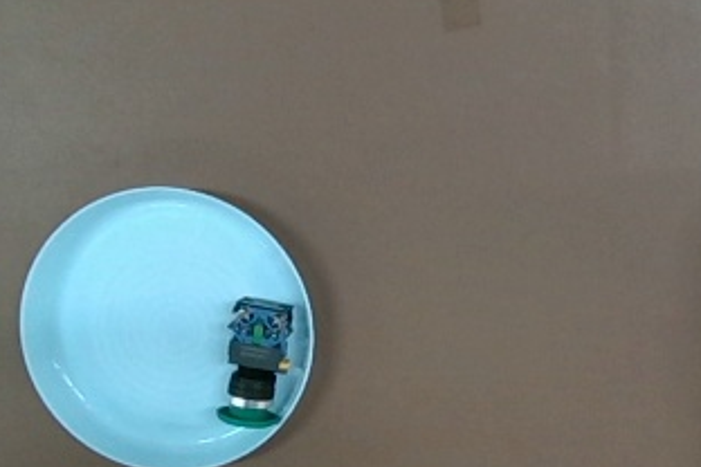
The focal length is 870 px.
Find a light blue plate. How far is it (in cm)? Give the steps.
Pixel: (138, 281)
Opposite edges: (21, 330), (313, 330)
Size in the image = 313 - 21 = 292 px
Real size ≈ 18.5 cm
Distance from the camera = focal length * real size / size in the image = 870 * 18.5 / 292 = 55.1 cm
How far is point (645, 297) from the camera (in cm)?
57.1
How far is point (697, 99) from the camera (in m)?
0.549
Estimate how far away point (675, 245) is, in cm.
56.5
